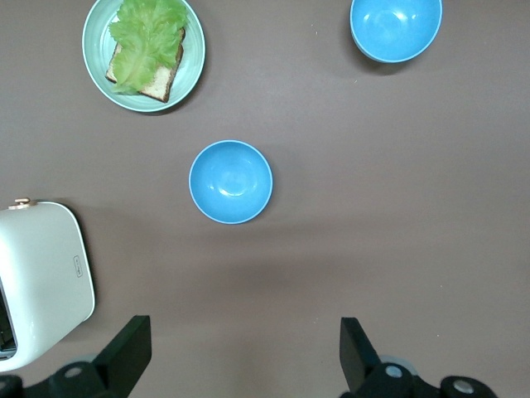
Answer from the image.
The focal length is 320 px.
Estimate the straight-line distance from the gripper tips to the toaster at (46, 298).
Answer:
44.8 cm from the fingertips.
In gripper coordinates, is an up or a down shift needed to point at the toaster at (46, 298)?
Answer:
It's down.
